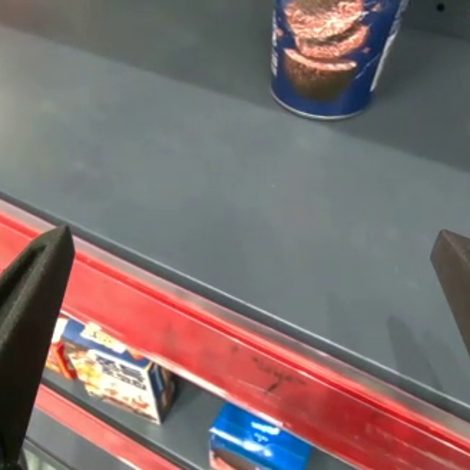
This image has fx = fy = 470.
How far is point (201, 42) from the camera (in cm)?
32.7
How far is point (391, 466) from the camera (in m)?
0.189
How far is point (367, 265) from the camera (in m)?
0.213
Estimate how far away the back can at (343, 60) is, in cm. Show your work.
True span ≈ 6.2 cm
Endpoints: (271, 60), (384, 60)
Apparent span = 384 - 271 = 113 px
Depth = focal length * true span / apparent span = 470 * 6.2 / 113 = 25.8 cm
